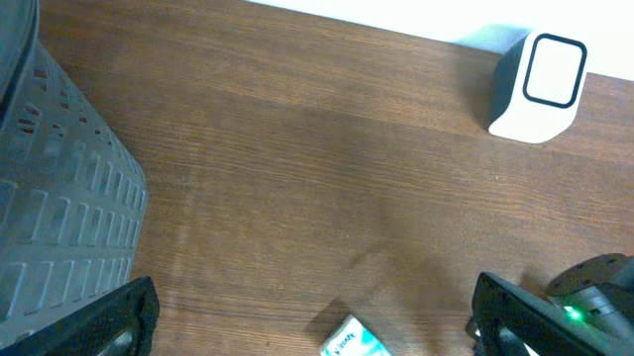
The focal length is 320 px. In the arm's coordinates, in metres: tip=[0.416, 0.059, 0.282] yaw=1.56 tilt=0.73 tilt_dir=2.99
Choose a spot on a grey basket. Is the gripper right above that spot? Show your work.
Grey basket: at (73, 191)
Going straight down, the gripper lands at: (285, 274)
Error right in the picture ≈ -0.145 m
Error up in the picture ≈ 0.053 m
Picture right, in the arm's axes = (cos(yaw), sin(yaw)) = (cos(1.56), sin(1.56)) = (0.011, 1.000)
Picture up, in the arm's axes = (-sin(yaw), cos(yaw)) = (-1.000, 0.011)
Move = error right × picture right + error up × picture up = -0.145 × (0.011, 1.000) + 0.053 × (-1.000, 0.011) = (-0.055, -0.144) m
Target = tip + move = (0.416, 0.059) + (-0.055, -0.144) = (0.361, -0.085) m
Length of the move = √((-0.055)² + (-0.144)²) = 0.154 m
Lined up (within 0.02 m)? 0.154 ≥ 0.02, so no
